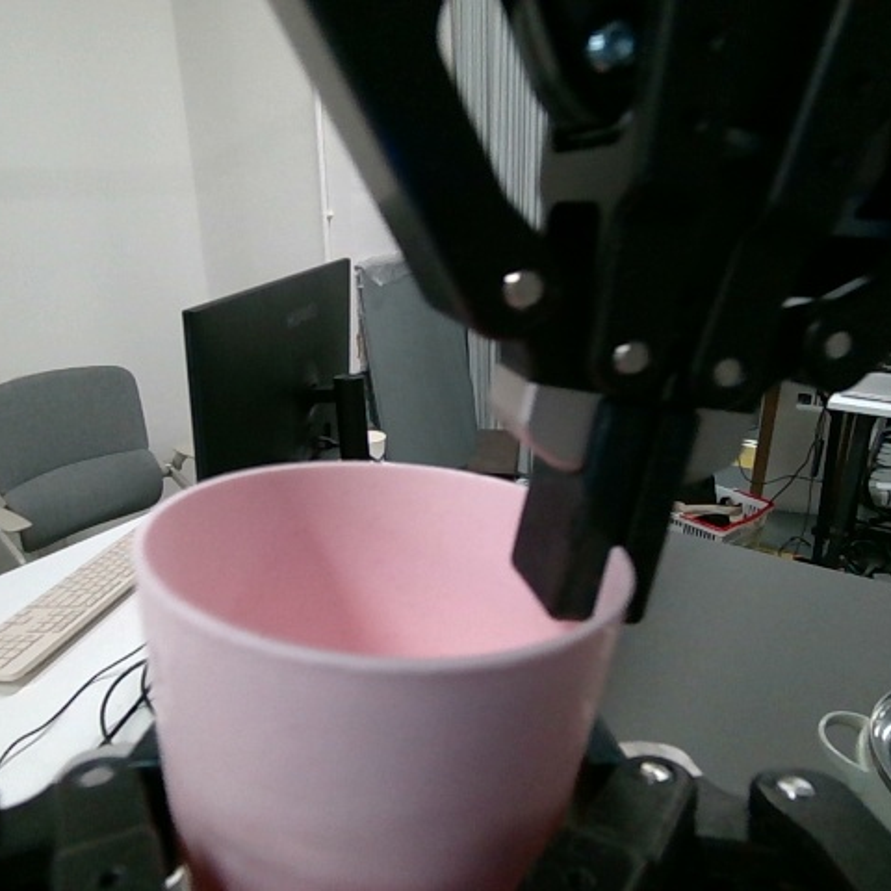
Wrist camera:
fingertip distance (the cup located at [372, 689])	0.089 meters
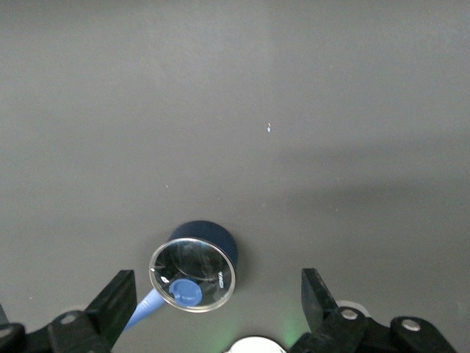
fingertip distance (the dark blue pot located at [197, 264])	0.408 meters
